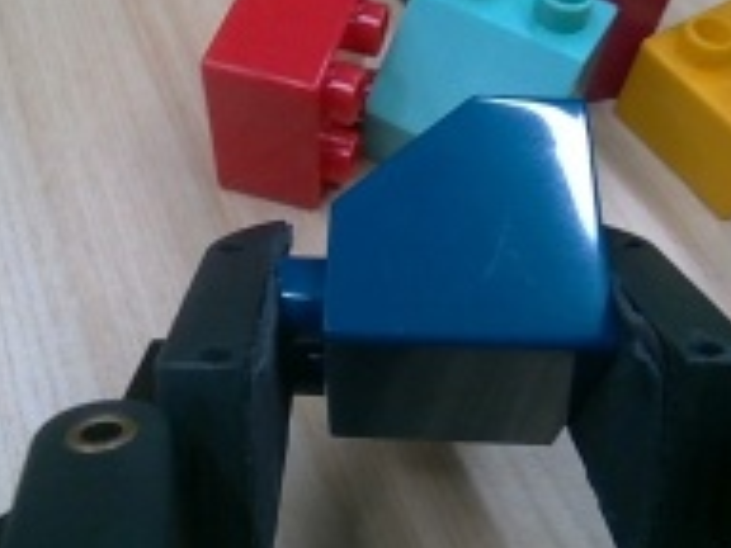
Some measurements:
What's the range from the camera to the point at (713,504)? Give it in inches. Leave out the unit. 3.0
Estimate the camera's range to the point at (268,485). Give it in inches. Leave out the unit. 3.2
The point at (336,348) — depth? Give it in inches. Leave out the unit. 3.2
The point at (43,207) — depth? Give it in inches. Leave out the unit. 5.8
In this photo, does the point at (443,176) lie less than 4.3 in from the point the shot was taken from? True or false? True
